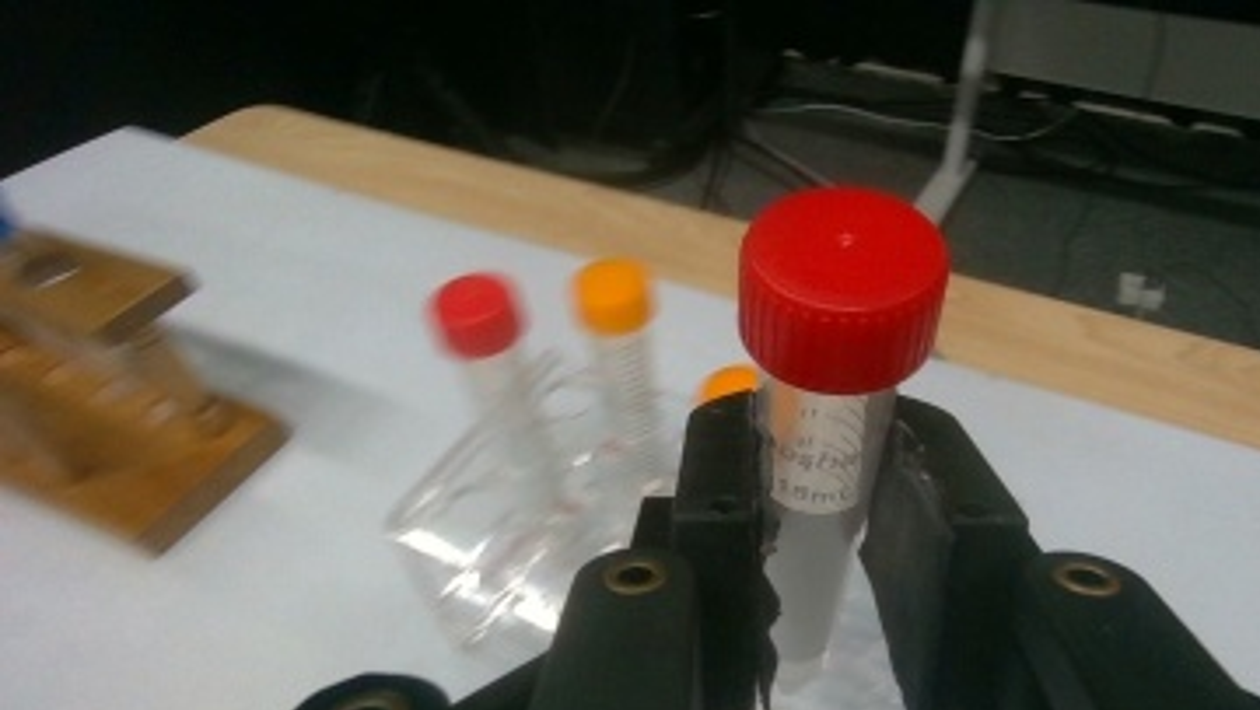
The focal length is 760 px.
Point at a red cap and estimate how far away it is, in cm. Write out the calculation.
Location: (477, 306)
Endpoints: (465, 278), (490, 355)
Apparent size = √((490 - 465)² + (355 - 278)²) = 81 px
Real size ≈ 2.0 cm
Depth = focal length × real size / apparent size = 760 × 2.0 / 81 = 18.8 cm
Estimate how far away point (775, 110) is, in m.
1.92
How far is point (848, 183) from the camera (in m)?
1.68
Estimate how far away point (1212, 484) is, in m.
0.30
